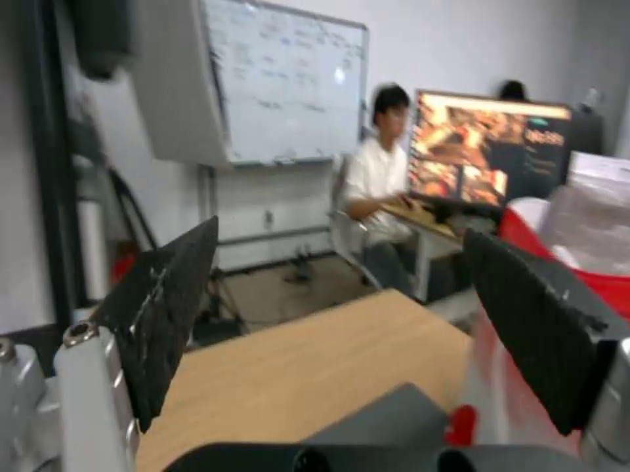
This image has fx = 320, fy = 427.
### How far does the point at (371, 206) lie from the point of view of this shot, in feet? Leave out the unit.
6.4

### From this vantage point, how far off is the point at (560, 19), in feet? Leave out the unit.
14.7

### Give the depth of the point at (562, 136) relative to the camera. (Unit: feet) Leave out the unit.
4.3

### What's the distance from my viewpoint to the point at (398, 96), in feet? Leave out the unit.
6.8

